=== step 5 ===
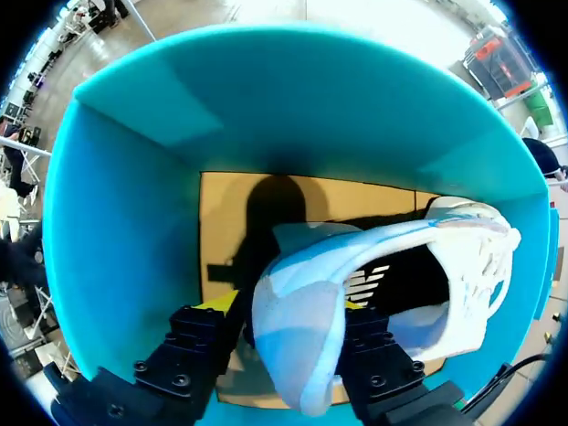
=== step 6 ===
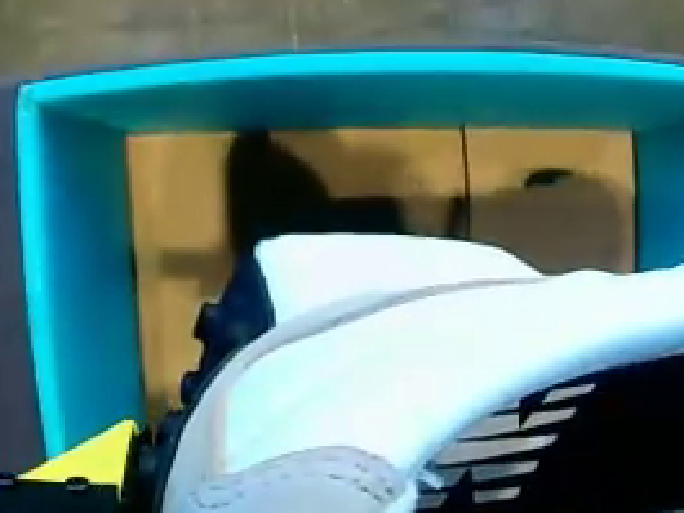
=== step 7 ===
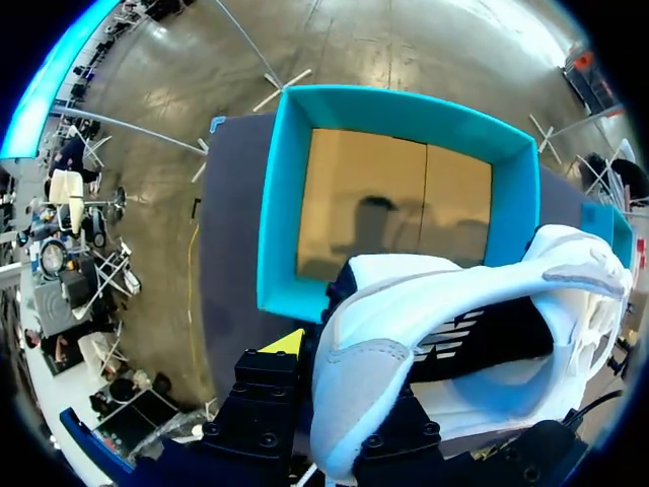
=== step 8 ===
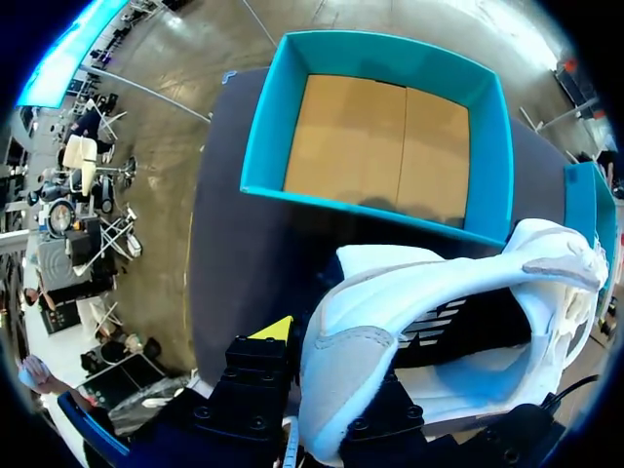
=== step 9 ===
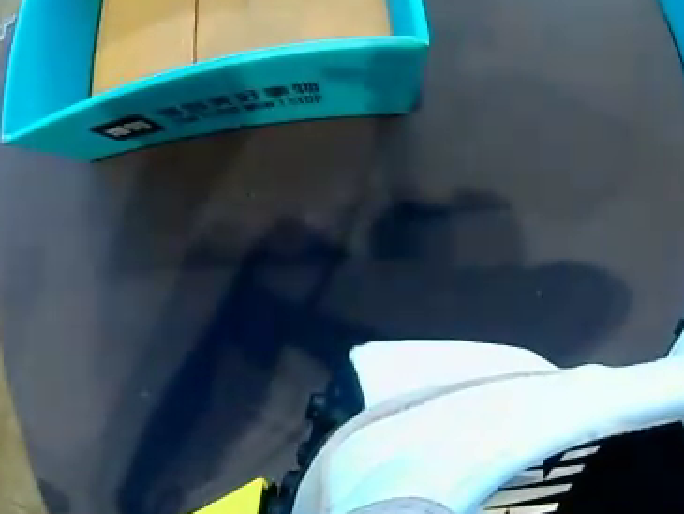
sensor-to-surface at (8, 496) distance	52.5 in
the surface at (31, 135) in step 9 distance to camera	10.4 in
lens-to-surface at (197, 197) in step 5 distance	6.2 in
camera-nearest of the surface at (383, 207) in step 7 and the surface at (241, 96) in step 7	the surface at (383, 207) in step 7
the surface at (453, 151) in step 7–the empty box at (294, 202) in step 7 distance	12.0 in
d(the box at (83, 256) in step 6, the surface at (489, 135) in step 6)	10.0 in
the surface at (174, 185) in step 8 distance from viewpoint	56.7 in
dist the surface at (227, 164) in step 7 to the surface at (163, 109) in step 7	80.2 in
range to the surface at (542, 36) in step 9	14.0 in
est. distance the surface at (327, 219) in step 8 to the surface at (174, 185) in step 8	64.9 in
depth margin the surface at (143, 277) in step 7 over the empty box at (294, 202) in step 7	46.7 in
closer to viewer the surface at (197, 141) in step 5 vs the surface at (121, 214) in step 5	the surface at (121, 214) in step 5
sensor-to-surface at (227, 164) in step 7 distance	15.7 in
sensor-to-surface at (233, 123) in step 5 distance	2.9 in
